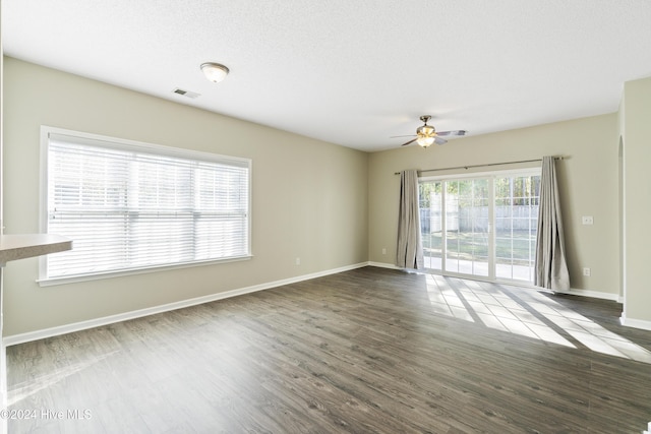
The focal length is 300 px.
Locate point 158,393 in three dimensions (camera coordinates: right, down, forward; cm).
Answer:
(-123, 130, 220)

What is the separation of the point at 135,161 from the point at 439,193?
5471 mm

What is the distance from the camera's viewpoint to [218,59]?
118 inches

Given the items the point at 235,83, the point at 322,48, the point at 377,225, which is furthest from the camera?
the point at 377,225

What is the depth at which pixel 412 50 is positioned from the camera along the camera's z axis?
111 inches

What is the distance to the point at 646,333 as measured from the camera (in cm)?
327

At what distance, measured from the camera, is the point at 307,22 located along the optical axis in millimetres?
2451

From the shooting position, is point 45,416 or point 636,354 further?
point 636,354

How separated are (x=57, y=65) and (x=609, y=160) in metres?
7.29

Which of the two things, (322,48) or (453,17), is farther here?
(322,48)

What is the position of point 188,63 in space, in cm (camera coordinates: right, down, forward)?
(-140, -158, 308)

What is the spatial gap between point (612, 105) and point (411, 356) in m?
4.56

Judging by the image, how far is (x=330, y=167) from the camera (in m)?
6.50

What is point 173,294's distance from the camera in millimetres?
4066

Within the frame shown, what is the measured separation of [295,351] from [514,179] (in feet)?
16.3

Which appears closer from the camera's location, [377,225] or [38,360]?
[38,360]

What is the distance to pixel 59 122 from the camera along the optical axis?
3.20m

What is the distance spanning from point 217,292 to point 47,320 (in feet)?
6.22

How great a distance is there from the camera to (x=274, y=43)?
2725 millimetres

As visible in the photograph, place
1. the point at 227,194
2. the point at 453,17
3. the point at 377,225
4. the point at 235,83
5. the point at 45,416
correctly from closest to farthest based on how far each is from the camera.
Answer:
the point at 45,416 < the point at 453,17 < the point at 235,83 < the point at 227,194 < the point at 377,225

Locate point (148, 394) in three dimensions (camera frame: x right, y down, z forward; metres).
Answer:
(-1.30, 1.30, 2.19)

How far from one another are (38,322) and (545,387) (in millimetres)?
4712

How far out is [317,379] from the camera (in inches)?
94.1
